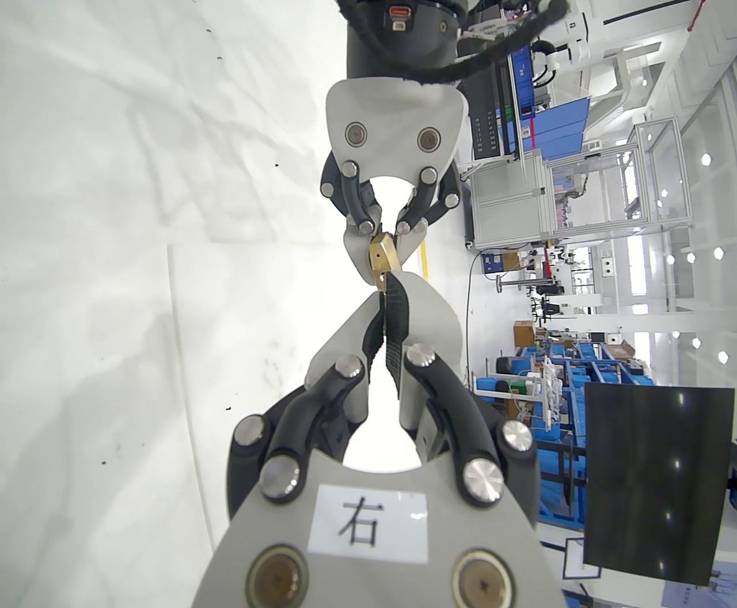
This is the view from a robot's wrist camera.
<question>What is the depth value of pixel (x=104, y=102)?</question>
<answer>16.5 centimetres</answer>
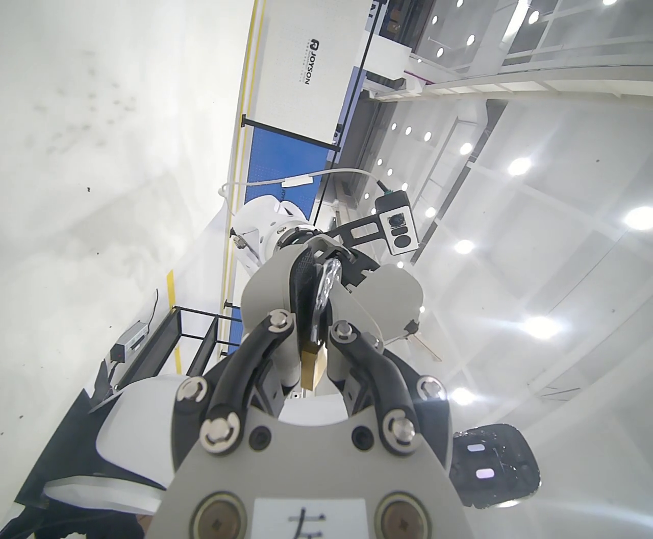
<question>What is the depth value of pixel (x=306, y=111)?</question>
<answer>289.6 centimetres</answer>
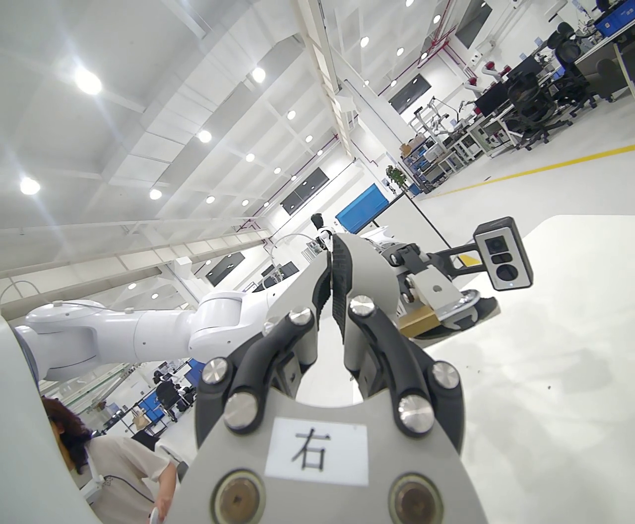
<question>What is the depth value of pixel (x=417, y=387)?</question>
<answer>6.3 centimetres</answer>
